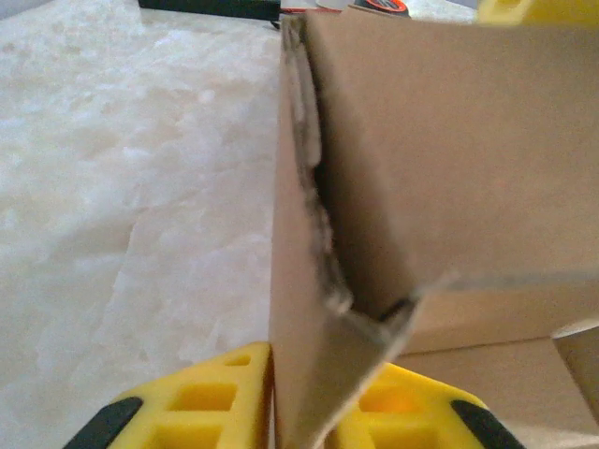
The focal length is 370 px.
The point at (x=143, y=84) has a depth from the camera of 0.292 m.
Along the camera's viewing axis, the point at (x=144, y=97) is 0.282 m out.
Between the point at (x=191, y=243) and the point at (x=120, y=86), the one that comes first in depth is the point at (x=191, y=243).
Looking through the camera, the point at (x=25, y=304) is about 0.176 m away.
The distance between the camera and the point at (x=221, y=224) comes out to 0.218 m.
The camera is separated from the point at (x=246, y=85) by 0.307 m.
